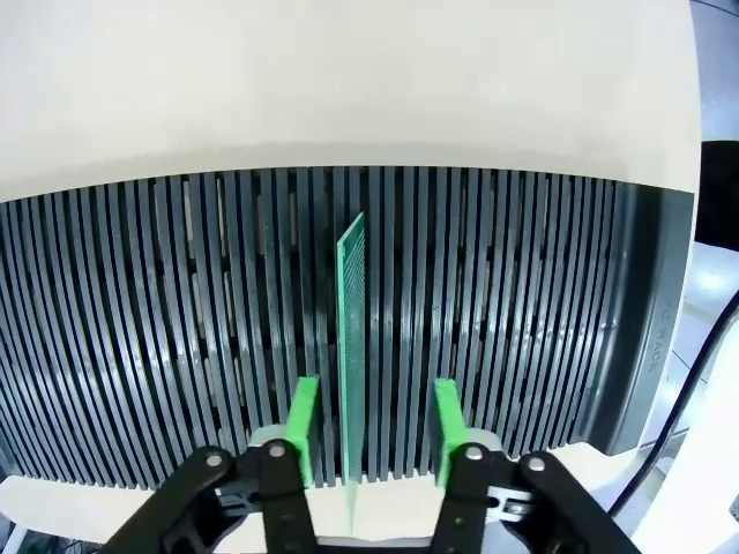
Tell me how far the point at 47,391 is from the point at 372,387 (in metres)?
0.19

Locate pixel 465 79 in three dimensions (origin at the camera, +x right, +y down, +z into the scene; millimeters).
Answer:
(51, -109, 191)

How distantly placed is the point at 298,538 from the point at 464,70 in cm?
21.1

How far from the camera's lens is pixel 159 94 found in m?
0.17

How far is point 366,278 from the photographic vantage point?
0.20m

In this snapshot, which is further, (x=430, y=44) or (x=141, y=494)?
(x=141, y=494)

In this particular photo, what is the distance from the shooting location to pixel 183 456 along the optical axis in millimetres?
205

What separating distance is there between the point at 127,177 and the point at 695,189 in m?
0.37

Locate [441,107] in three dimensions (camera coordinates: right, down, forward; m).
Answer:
(0.037, -0.092, 0.194)

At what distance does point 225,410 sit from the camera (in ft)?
0.66

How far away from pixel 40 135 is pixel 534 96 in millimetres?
270

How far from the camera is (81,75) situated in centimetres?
15.5

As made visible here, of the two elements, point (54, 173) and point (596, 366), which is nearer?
point (54, 173)

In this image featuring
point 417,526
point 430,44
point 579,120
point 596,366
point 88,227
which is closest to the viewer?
point 88,227

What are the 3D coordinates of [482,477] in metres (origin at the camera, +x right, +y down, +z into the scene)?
(0.029, 0.049, 0.096)

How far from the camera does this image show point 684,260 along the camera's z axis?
0.20 m

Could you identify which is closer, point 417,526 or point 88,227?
point 88,227

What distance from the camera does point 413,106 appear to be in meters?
0.19

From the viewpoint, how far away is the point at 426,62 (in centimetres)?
18.6

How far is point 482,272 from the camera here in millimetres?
202

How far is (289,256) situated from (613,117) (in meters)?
0.21

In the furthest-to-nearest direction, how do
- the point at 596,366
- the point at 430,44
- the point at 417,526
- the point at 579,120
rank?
the point at 417,526, the point at 596,366, the point at 579,120, the point at 430,44

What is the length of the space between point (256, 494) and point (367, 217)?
12.8 cm
